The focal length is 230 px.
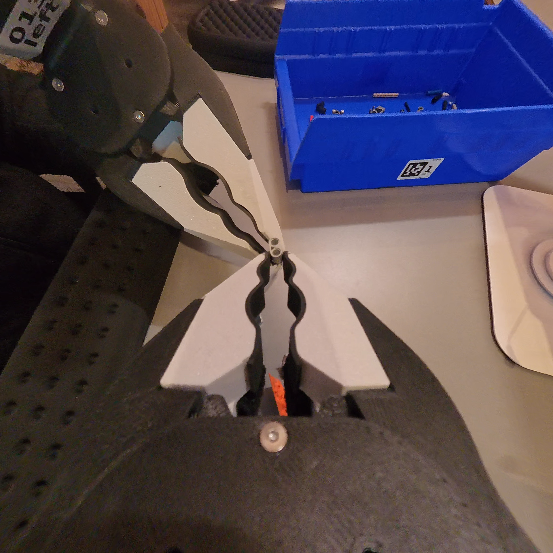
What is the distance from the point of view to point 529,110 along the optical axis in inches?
8.01

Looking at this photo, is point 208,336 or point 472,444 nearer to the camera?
point 472,444

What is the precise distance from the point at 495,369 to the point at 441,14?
0.425 metres

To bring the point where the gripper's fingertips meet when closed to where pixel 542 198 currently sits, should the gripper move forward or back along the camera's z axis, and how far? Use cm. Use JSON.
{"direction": "forward", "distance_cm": 13.9}

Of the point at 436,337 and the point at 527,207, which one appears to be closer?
the point at 436,337

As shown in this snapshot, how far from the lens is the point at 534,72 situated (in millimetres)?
265

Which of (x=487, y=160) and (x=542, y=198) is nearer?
(x=487, y=160)

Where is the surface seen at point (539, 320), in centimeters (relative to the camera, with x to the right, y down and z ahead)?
(26.2, 4.4, 23.1)

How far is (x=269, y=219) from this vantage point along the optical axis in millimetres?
151

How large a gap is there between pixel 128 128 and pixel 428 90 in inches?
17.95

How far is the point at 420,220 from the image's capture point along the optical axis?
0.920 ft

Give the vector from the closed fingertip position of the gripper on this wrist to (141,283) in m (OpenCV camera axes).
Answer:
(-0.131, 0.021, 0.073)

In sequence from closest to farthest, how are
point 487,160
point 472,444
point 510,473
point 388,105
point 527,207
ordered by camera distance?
point 472,444 < point 510,473 < point 487,160 < point 527,207 < point 388,105

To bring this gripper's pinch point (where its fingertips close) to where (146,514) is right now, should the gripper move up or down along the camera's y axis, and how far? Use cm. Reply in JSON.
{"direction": "down", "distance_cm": 5.5}

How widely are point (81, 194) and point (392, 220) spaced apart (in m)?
0.401

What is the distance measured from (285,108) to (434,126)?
161 millimetres

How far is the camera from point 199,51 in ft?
1.254

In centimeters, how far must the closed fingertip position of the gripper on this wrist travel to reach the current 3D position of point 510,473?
25.8

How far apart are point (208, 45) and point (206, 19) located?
0.163 feet

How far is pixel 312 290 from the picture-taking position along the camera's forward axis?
0.325 ft

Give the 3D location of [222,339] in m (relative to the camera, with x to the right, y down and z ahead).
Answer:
(-0.018, 0.021, 0.076)

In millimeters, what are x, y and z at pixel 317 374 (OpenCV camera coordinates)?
(12, 28, 67)

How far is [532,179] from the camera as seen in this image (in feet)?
1.009

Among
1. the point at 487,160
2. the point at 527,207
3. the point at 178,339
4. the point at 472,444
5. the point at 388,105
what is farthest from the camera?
the point at 388,105

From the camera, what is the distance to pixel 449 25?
11.89 inches

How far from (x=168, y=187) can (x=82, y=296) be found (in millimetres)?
153

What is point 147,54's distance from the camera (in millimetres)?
118
